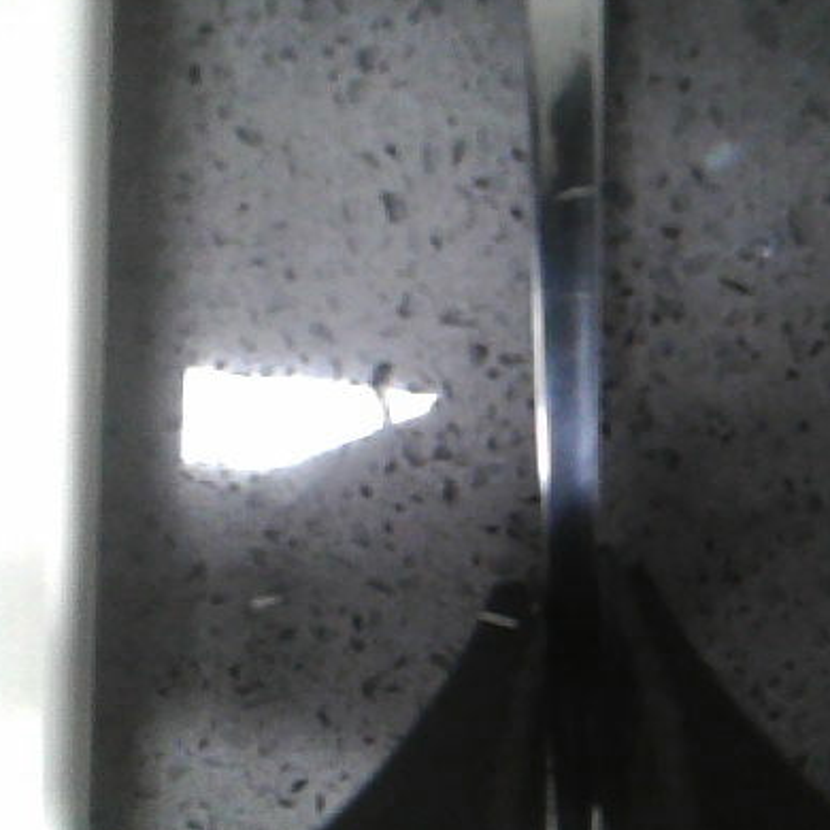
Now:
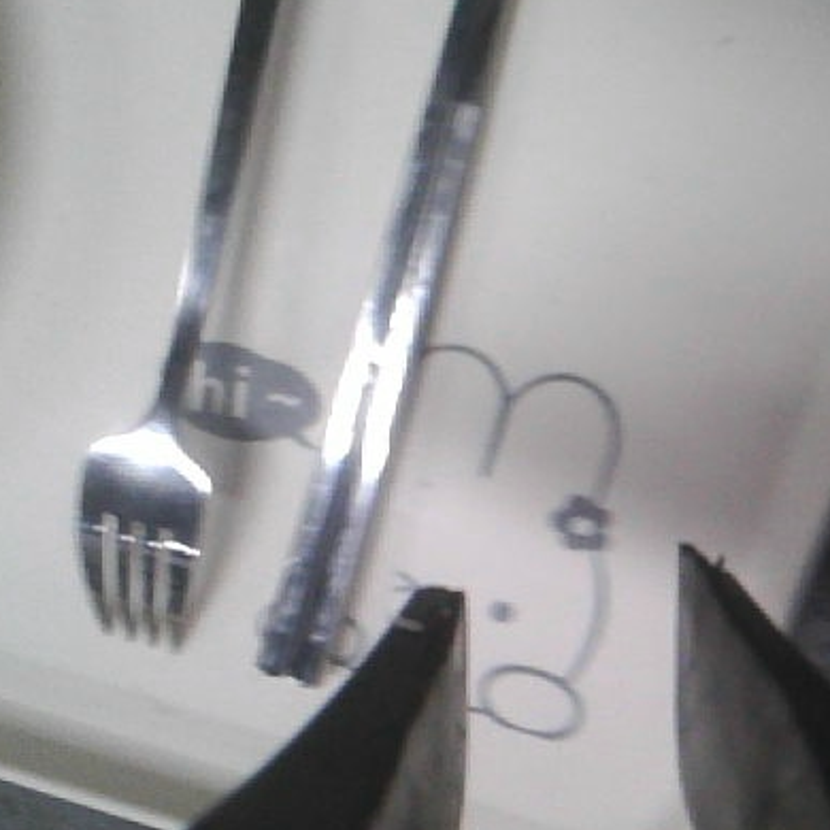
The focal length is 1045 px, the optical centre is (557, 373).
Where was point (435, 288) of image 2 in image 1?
out of view
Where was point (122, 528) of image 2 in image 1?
out of view
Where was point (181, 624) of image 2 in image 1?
out of view
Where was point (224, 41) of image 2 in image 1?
out of view
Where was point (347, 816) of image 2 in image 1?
on the gripper
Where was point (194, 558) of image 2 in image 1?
out of view
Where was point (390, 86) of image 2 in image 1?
out of view
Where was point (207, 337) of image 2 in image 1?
out of view
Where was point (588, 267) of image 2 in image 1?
out of view
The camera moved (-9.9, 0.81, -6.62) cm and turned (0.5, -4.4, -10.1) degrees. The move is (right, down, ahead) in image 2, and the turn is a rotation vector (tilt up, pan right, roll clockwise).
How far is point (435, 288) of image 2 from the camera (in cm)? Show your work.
Same point in image 1: out of view, so can't triangulate
Depth ≈ 19.6 cm
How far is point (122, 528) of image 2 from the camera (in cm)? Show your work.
Same point in image 1: out of view, so can't triangulate
Depth ≈ 20.2 cm
